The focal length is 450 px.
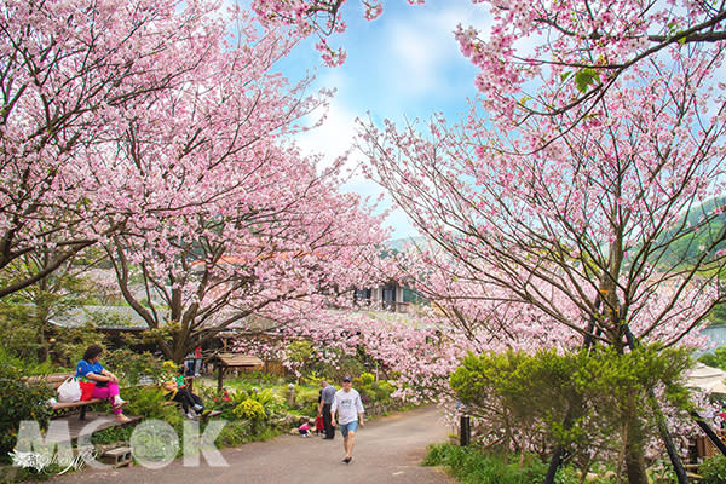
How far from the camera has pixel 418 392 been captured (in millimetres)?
9688

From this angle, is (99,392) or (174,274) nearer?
(99,392)

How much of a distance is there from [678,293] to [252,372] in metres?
18.8

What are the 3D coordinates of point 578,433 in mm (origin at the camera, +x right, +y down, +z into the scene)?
(1988, 1765, 4168)

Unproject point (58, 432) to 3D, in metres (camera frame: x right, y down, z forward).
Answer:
(-4.35, 2.73, 6.48)

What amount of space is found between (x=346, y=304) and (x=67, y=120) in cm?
754

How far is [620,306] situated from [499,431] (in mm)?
4961

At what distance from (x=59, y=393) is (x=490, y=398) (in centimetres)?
641

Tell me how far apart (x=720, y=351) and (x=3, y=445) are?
24.0 m

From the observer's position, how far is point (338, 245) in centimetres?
1095

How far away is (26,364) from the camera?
8.38 m

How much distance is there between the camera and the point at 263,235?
9.85m

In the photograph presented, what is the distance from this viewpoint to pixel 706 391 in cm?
1070

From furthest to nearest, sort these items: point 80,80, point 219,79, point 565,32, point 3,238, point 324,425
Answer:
point 324,425 > point 219,79 > point 80,80 > point 3,238 > point 565,32

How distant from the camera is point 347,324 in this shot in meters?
12.2

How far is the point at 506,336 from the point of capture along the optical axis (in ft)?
30.0

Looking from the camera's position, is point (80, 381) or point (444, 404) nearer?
point (80, 381)

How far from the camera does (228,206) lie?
784 centimetres

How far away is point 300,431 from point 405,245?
5.83m

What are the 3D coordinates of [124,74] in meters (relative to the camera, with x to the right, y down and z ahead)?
(-3.04, -2.13, 5.75)

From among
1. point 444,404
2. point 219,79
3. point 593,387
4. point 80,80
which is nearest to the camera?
point 593,387

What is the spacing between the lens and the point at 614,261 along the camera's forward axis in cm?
541

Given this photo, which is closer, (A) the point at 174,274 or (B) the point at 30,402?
(B) the point at 30,402
